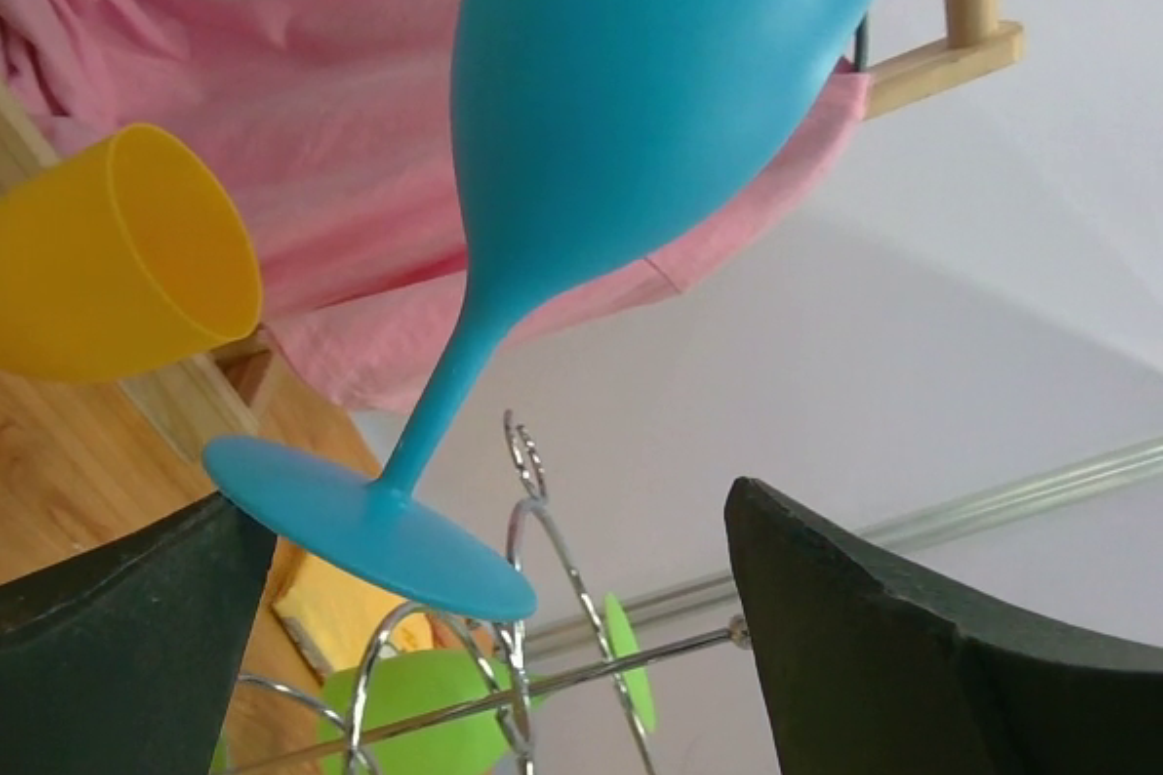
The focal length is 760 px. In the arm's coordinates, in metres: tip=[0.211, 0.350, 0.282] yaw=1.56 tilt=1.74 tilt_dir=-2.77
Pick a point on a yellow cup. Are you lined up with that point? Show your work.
Yellow cup: at (112, 268)
Where the gripper would land if it went straight down: (439, 518)
Gap right in the picture ≈ -0.065 m
Gap up in the picture ≈ 0.111 m
Picture right, in the arm's axes = (cos(yaw), sin(yaw)) = (cos(1.56), sin(1.56)) = (0.011, 1.000)
Picture up, in the arm's axes = (-sin(yaw), cos(yaw)) = (-1.000, 0.011)
Move = gap right × picture right + gap up × picture up = -0.065 × (0.011, 1.000) + 0.111 × (-1.000, 0.011) = (-0.112, -0.064) m
Goal = tip + move = (0.211, 0.350) + (-0.112, -0.064) = (0.099, 0.286) m
Distance to move = √((-0.112)² + (-0.064)²) = 0.129 m
Lined up (within 0.02 m)? 0.129 ≥ 0.02, so no
